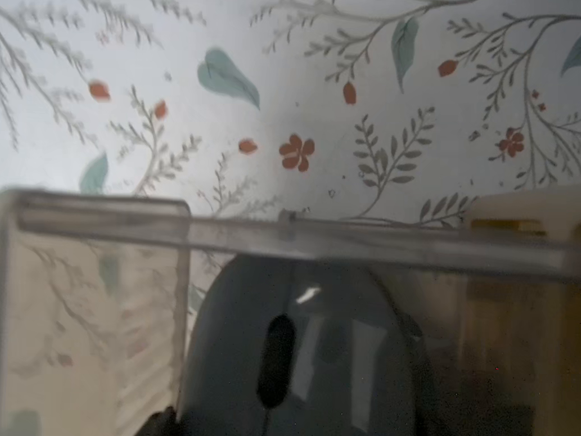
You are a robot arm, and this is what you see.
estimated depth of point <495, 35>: 18 cm
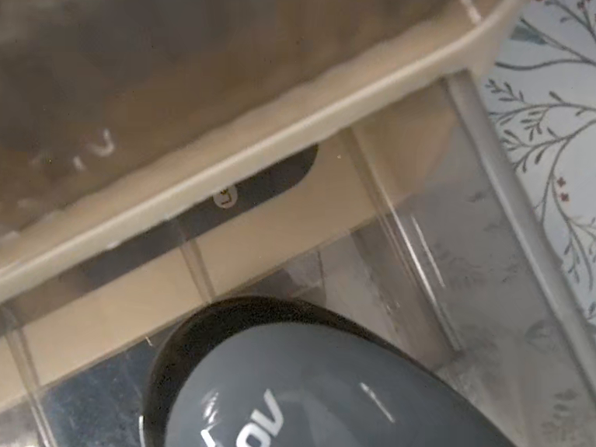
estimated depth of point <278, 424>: 11 cm
